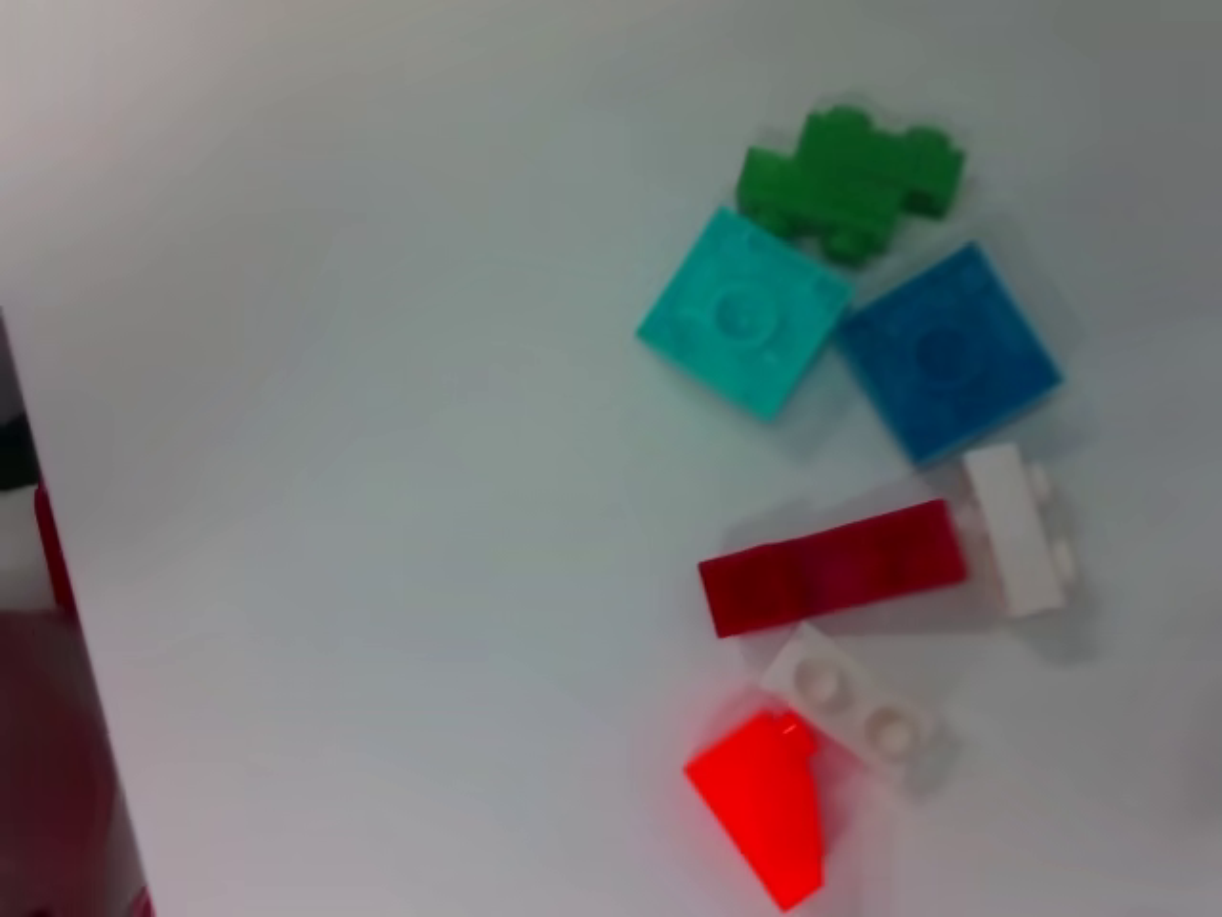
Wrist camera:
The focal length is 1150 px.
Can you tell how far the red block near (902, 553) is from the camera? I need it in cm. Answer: approx. 21.8 centimetres
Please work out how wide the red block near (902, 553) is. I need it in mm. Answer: approx. 15 millimetres
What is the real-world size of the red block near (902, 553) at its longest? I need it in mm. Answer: approx. 48 millimetres
